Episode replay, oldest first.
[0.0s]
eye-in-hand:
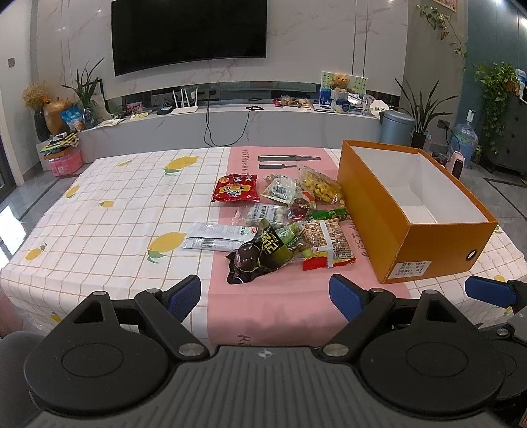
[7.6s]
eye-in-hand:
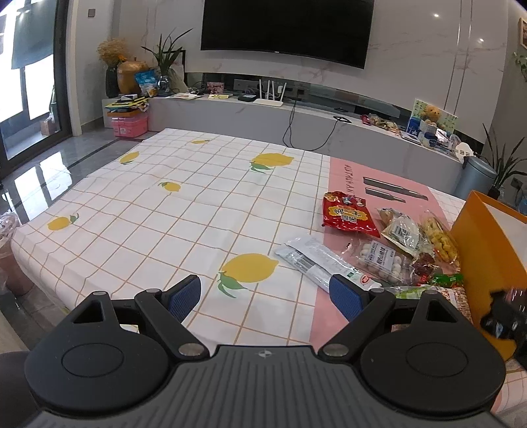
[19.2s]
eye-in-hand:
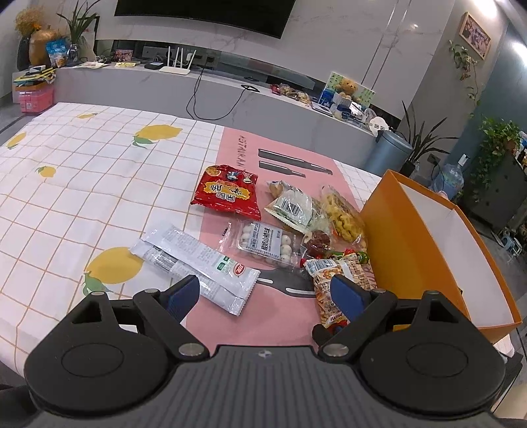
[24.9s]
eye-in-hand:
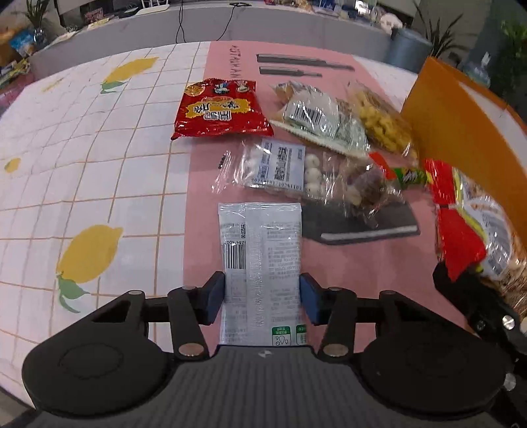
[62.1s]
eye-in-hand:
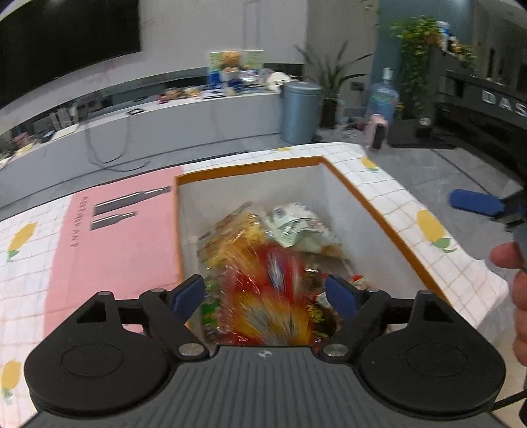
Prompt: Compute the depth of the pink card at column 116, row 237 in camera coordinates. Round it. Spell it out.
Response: thirty-four centimetres

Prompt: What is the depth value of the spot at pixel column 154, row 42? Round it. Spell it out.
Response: one hundred eleven centimetres

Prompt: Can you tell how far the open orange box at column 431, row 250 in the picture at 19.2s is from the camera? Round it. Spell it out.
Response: twenty-three centimetres

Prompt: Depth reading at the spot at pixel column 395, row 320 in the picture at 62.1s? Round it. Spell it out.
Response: nine centimetres

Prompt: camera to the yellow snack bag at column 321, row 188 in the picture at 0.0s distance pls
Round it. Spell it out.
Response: forty-five centimetres

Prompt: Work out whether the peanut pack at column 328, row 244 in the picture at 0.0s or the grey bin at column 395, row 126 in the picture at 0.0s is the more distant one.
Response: the grey bin

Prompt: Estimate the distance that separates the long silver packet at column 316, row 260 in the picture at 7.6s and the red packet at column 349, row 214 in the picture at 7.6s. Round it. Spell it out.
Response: ten centimetres

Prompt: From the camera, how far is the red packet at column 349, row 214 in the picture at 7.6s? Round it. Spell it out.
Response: thirty-five centimetres

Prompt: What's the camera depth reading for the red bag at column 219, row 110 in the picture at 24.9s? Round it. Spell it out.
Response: twenty-one centimetres

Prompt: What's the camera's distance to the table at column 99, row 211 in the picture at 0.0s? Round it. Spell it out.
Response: forty-six centimetres

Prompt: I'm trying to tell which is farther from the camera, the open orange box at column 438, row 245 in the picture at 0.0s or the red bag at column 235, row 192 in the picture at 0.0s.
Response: the red bag

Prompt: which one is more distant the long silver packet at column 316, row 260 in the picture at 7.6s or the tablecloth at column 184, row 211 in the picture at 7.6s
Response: the tablecloth

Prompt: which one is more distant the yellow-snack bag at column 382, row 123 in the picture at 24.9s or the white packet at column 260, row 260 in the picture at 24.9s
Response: the yellow-snack bag

